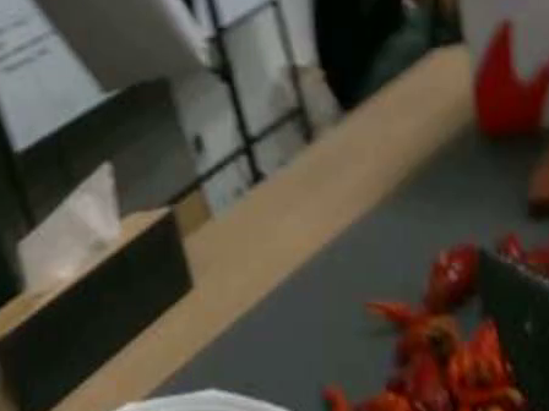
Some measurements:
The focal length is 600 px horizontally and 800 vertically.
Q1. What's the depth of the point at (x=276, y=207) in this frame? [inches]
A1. I'd estimate 29.1 in.

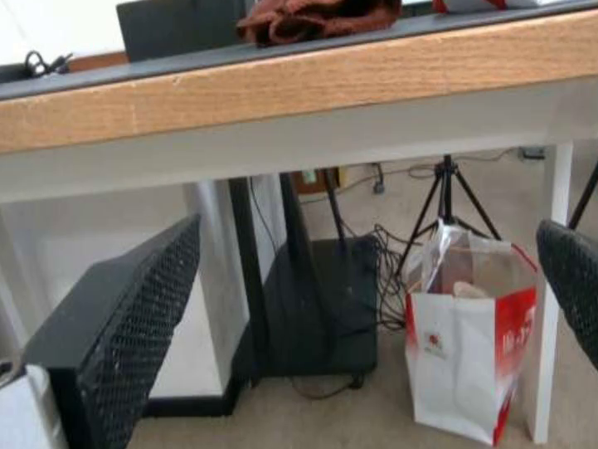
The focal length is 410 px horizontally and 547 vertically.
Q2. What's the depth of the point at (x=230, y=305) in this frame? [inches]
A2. I'd estimate 47.9 in.

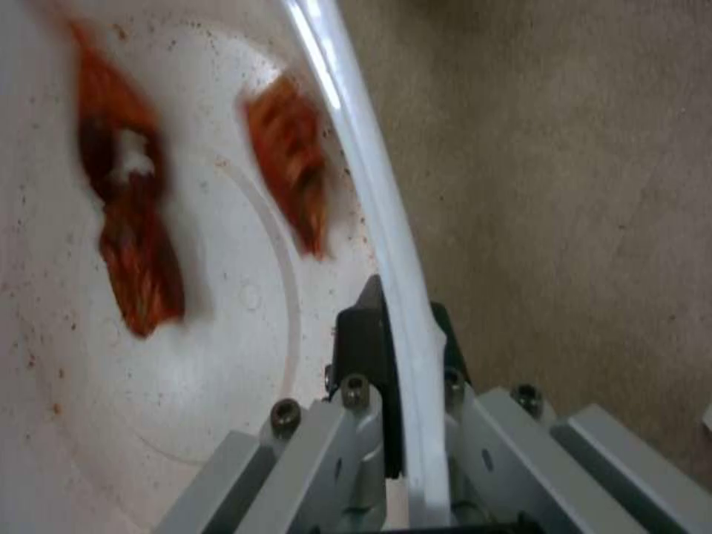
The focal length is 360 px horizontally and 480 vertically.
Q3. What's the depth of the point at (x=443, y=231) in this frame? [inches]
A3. I'd estimate 28.5 in.

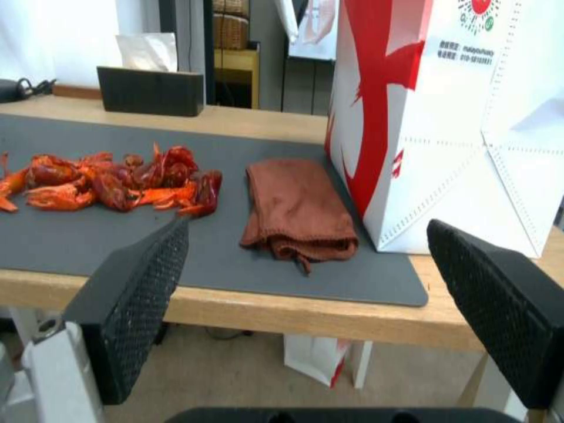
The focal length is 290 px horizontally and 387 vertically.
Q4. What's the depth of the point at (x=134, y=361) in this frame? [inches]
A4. I'd estimate 3.3 in.

